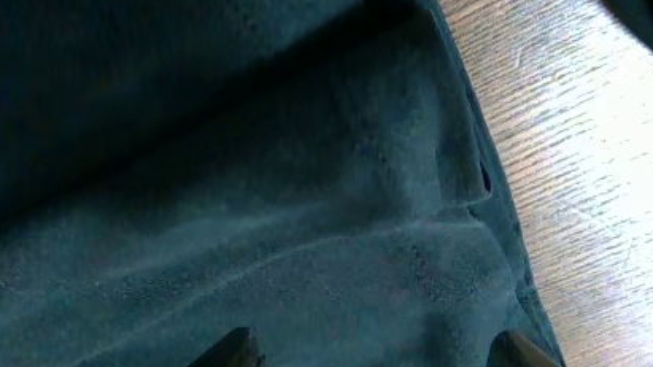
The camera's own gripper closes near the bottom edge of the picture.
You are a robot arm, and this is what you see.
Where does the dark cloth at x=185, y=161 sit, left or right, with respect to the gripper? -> left
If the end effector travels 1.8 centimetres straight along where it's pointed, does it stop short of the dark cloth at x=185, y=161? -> Yes
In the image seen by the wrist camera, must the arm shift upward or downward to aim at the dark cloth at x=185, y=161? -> up
